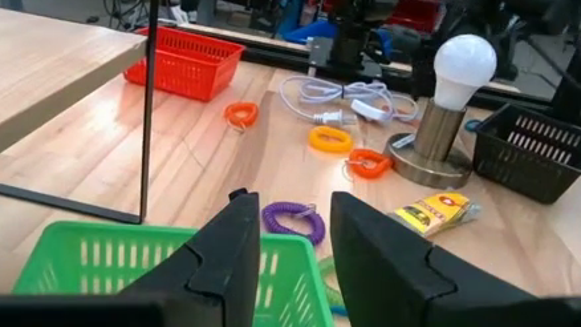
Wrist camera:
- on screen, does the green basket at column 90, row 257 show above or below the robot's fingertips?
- Below.
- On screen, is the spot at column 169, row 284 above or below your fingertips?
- Below.
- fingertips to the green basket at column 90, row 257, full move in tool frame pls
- Left by 109 mm, down by 95 mm and forward by 116 mm.
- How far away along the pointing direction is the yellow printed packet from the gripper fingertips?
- 249 mm.
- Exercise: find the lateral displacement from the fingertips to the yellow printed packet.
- Right by 159 mm.
